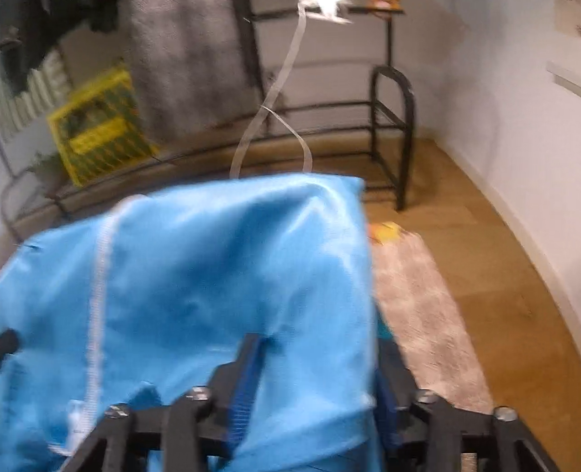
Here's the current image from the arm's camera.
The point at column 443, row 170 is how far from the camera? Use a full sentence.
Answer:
Along the camera's viewing axis, the point at column 443, row 170 is 95.1 cm out.
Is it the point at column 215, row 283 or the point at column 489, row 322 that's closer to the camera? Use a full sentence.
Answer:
When the point at column 215, row 283 and the point at column 489, row 322 are compared by distance to the camera, the closer is the point at column 215, row 283.
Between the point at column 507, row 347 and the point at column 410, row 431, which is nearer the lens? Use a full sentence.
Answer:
When the point at column 410, row 431 and the point at column 507, row 347 are compared by distance to the camera, the closer is the point at column 410, row 431.
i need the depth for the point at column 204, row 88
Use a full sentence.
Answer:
In camera coordinates, the point at column 204, row 88 has a depth of 51.9 cm.
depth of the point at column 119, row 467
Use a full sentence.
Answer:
In this image, the depth of the point at column 119, row 467 is roughly 4.3 cm.
